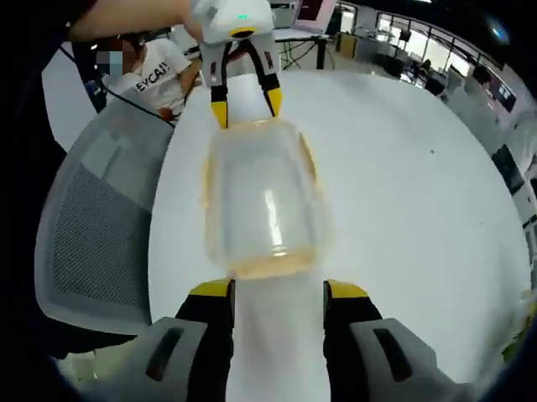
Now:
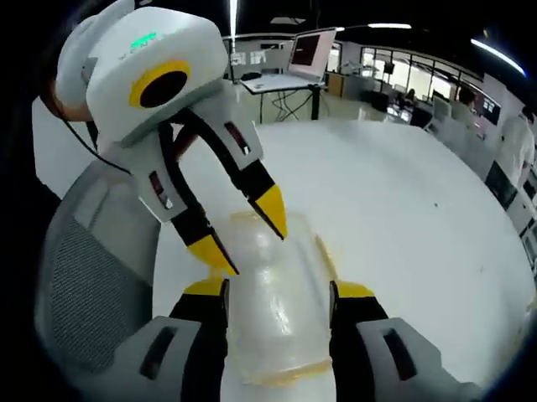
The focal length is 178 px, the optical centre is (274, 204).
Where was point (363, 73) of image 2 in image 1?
[378, 37]
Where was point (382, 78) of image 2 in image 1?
[397, 44]
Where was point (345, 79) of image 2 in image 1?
[358, 41]
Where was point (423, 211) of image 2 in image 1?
[420, 154]
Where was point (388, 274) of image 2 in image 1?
[379, 197]
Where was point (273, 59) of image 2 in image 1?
[283, 17]
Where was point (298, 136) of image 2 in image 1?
[300, 80]
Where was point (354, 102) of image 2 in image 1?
[366, 64]
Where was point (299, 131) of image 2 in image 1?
[302, 76]
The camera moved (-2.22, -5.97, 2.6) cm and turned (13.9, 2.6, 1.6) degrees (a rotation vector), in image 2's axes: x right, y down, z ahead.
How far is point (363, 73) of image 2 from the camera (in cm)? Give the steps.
Same point in image 1: (378, 37)
Lens distortion: too large to triangulate
Depth by eye ≈ 336.8 cm
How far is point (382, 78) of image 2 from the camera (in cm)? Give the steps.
Same point in image 1: (397, 44)
Lens distortion: too large to triangulate
Depth by eye ≈ 314.0 cm
